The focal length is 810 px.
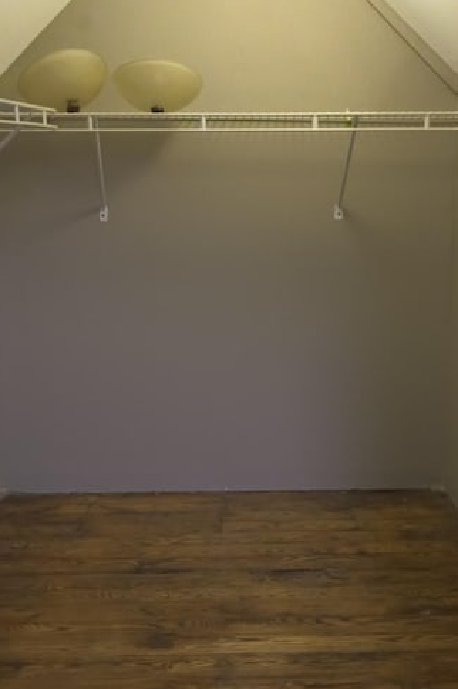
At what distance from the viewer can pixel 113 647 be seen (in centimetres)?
217

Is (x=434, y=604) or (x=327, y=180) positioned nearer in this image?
(x=434, y=604)

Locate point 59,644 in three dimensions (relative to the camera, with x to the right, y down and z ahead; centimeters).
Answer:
(-44, 78, 219)

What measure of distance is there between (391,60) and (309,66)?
28 cm

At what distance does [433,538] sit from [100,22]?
2.06 meters

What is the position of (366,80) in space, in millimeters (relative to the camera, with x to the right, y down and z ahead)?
(474, -910, 2747)

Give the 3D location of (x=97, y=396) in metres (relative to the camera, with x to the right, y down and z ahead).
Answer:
(-0.49, 0.19, 3.04)

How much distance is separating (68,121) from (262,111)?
667 mm

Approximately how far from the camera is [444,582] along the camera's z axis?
2.42 metres

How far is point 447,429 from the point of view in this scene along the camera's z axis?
2990 millimetres

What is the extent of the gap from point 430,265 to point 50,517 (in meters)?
1.62

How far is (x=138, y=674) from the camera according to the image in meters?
2.06

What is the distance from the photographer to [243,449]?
3.08 m

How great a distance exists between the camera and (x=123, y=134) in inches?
110

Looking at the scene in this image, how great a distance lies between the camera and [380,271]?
114 inches

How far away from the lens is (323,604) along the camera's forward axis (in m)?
2.33

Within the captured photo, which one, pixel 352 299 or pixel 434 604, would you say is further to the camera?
pixel 352 299

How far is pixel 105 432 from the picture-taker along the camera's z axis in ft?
10.1

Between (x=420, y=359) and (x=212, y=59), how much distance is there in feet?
4.27

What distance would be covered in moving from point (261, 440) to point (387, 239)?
0.88 meters
